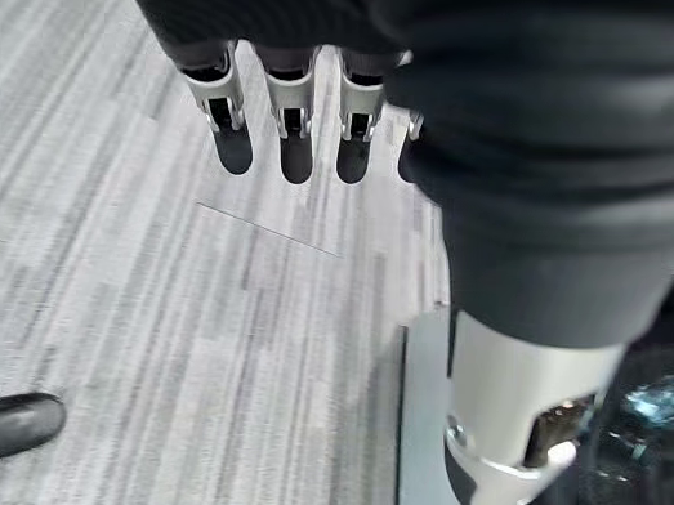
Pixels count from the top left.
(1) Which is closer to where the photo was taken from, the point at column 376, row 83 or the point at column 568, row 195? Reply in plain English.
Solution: It's the point at column 568, row 195.
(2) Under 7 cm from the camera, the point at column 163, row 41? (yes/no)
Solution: no
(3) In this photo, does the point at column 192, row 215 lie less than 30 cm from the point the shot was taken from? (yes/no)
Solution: no
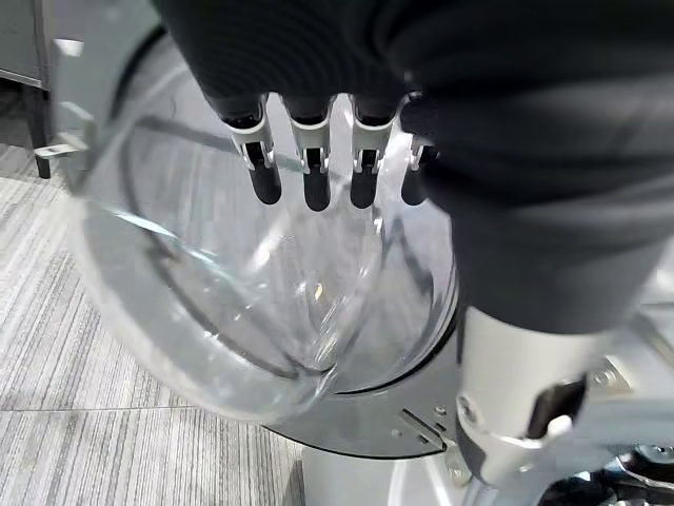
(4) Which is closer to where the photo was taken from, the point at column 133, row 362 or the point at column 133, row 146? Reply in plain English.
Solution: It's the point at column 133, row 146.
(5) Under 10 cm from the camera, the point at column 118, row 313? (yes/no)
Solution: no
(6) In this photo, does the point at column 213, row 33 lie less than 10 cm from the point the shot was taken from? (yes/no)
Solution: yes
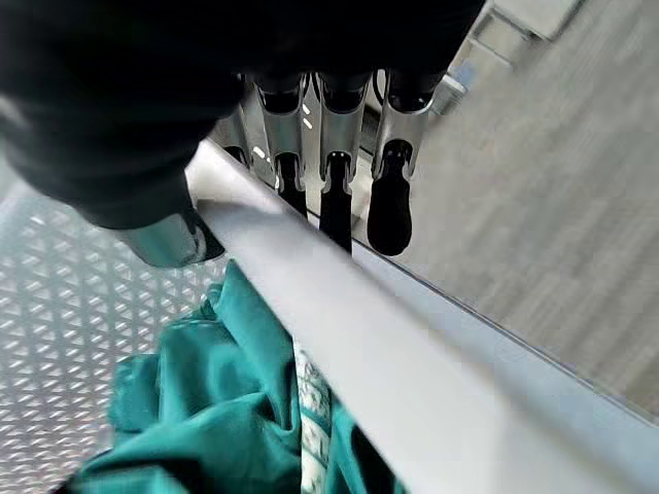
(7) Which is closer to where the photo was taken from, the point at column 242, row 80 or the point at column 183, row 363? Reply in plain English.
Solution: It's the point at column 242, row 80.
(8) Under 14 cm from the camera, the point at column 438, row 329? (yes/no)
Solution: yes
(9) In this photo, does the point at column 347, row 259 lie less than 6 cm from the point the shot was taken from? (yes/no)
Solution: no
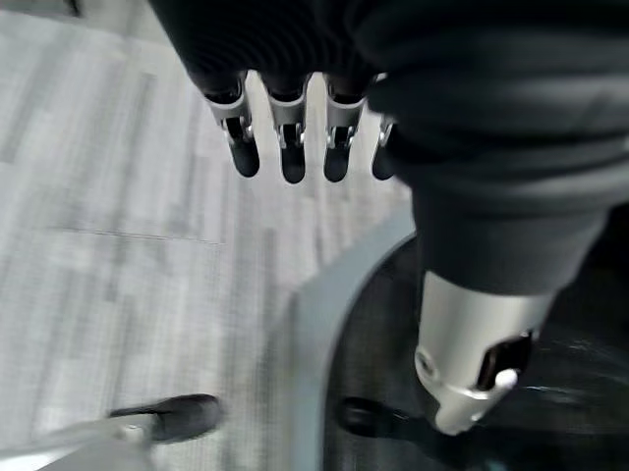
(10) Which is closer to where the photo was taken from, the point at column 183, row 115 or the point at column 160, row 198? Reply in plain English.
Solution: It's the point at column 160, row 198.
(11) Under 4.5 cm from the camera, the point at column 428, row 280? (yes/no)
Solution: no
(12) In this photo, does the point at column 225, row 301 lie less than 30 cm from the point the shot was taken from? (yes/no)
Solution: no
